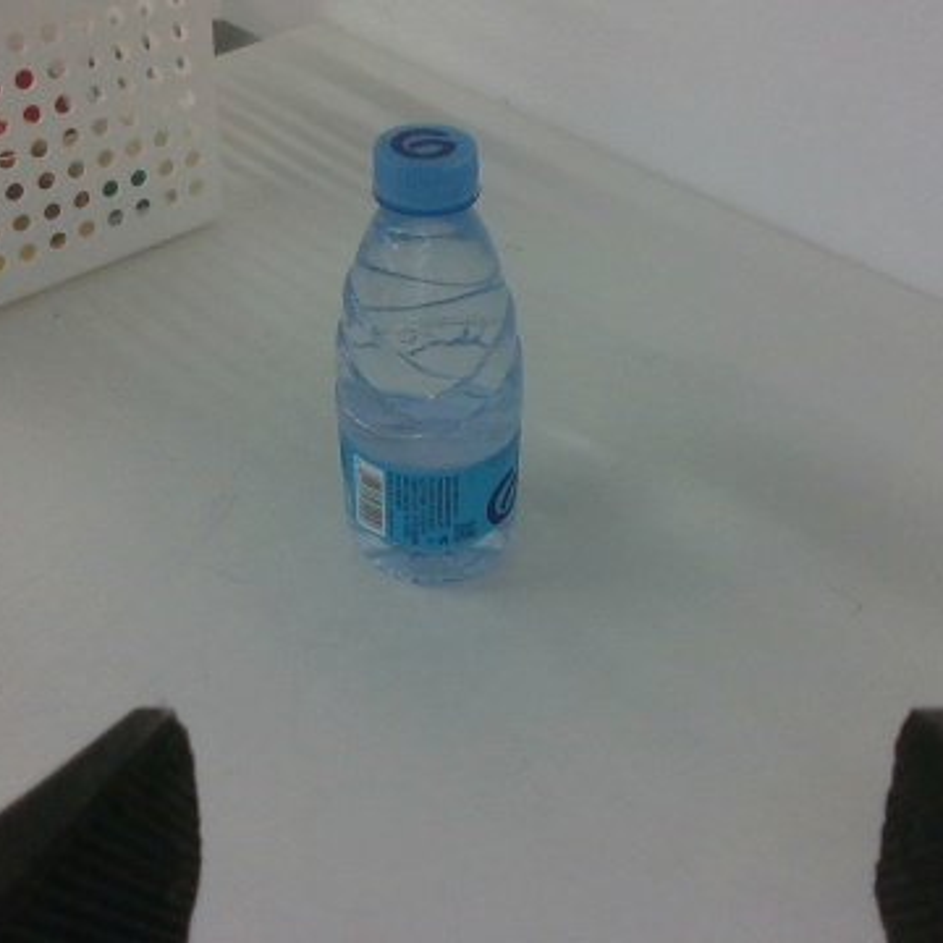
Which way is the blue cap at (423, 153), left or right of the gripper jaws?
left
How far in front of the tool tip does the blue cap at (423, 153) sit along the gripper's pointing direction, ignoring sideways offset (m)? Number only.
0.25
